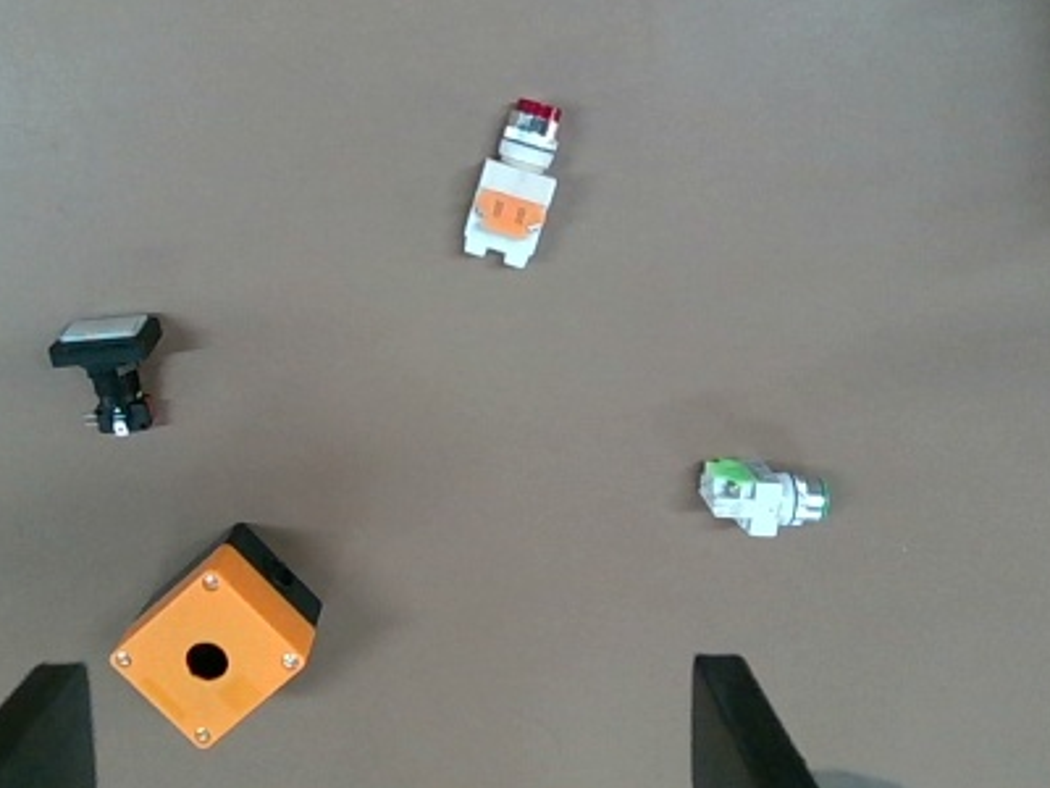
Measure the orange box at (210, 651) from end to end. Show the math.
Physical size ≈ 9.4 cm
Endpoints: (155, 705), (292, 574)
Apparent size = √((292 - 155)² + (705 - 574)²) = 190 px
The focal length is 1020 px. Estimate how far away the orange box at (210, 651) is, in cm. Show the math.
Depth = focal length · physical size / apparent size = 1020 · 9.4 / 190 = 50.5 cm
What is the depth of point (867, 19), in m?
0.516
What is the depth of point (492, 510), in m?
0.567
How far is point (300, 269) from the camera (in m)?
0.544
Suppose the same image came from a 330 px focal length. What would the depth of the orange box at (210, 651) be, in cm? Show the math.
Depth = focal length · physical size / apparent size = 330 · 9.4 / 190 = 16.3 cm
